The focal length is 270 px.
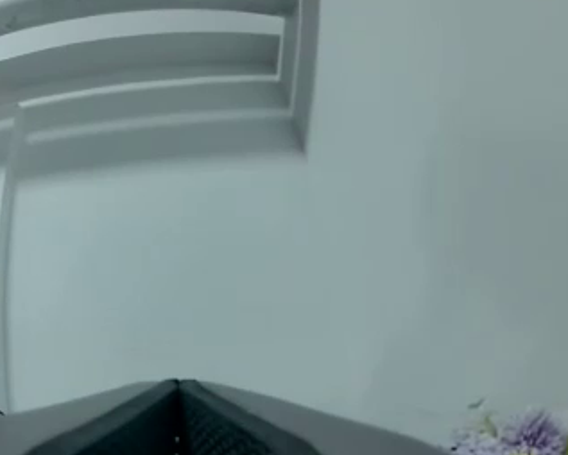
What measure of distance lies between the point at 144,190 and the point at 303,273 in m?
0.50

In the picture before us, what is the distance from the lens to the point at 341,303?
0.78m

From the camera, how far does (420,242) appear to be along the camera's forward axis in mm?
522

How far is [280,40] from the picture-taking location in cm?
92.1

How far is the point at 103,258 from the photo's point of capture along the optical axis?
1.892 ft

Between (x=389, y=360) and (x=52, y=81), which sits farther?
(x=52, y=81)

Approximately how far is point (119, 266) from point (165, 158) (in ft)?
1.14

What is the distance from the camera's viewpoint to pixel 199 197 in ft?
2.39

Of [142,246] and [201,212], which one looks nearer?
[142,246]

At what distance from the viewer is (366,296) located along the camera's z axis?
673 mm

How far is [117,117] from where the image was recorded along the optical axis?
0.72 m

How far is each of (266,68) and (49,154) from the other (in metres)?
0.84

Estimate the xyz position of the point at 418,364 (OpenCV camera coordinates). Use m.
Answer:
(0.282, 0.259, 0.516)

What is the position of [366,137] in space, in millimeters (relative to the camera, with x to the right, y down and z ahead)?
(191, -201, 629)

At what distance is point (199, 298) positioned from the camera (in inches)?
25.29

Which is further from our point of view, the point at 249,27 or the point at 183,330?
the point at 249,27

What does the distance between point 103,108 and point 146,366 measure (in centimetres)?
81.3

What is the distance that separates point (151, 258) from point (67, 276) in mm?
234

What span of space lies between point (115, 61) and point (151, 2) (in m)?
0.27

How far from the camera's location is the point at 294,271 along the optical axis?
75.9 cm

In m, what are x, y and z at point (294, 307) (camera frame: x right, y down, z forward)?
(0.035, 0.211, 0.727)
